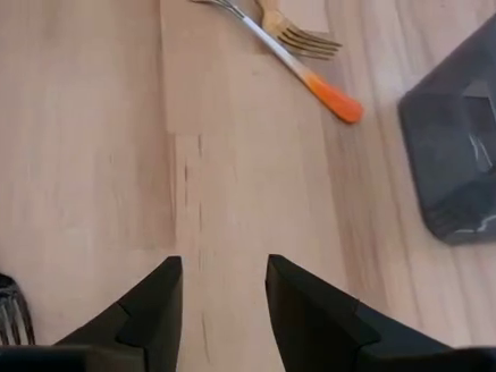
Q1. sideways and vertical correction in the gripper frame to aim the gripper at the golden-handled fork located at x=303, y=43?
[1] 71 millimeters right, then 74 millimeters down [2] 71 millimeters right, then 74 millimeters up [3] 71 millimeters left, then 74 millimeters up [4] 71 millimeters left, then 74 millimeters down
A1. [2] 71 millimeters right, then 74 millimeters up

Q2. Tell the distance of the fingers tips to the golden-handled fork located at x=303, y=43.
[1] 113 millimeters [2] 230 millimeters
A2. [2] 230 millimeters

